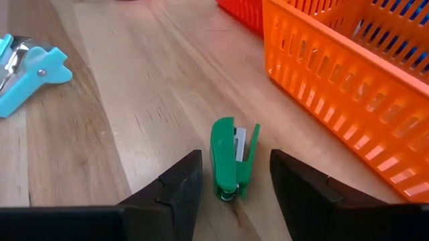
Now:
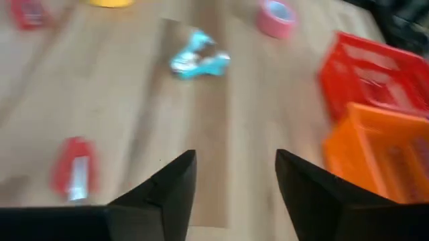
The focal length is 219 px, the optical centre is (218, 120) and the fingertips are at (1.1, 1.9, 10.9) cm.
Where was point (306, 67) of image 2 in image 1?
[199, 4]
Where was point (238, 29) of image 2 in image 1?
[85, 13]
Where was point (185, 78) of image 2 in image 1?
[8, 114]
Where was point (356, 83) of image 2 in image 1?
out of view
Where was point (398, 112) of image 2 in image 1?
out of view
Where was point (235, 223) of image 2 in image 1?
out of view
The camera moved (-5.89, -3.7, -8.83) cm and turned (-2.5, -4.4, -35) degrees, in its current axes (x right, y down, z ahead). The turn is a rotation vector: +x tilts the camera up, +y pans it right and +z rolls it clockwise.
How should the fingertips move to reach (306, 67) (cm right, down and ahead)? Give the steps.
Same point in image 1: (199, 4)
Lens distortion: small
With the camera's turn undone = (199, 4) rotated by (2.5, 4.4, 35) degrees = (290, 7)
Parallax in y = 7 - 67 = -60 px
Pixels from centre = 7 - 120 = -113 px
Depth = (focal length * move down - pixels from centre * move ahead) / parallax = (219 * (-3.7) - (-113) * (-8.83)) / (-60) = (-810.3 - 997.79) / (-60) = -1808.09 / (-60) = 30.1 cm
Right of the camera: about 12.3 cm
Down from the camera: about -7.4 cm
From the fingertips = (right, down, depth) - fingertips = (12.3, -7.4, 30.1) - (1.1, 1.9, 10.9) = (11.2, -9.3, 19.2) cm
Between the fingers? no
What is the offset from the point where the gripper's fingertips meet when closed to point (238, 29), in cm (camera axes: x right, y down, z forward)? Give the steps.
Same point in image 1: (85, 13)
Lens distortion: small
With the camera's turn undone = (85, 13) rotated by (2.5, 4.4, 35) degrees = (189, -48)
Parallax in y = -48 - 29 = -77 px
Pixels from centre = -48 - 120 = -168 px
Depth = (focal length * move down - pixels from centre * move ahead) / parallax = (219 * (-3.7) - (-168) * (-8.83)) / (-77) = (-810.3 - 1483.44) / (-77) = -2293.74 / (-77) = 29.8 cm
Right of the camera = (x - centre x) * depth / focal length = (238 - 218) * 29.8 / 219 = 2.7 cm
Down from the camera = (y - centre y) * depth / focal length = (29 - 120) * 29.8 / 219 = -12.4 cm
From the fingertips = (right, down, depth) - fingertips = (2.7, -12.4, 29.8) - (1.1, 1.9, 10.9) = (1.6, -14.3, 18.9) cm
Between the fingers? no
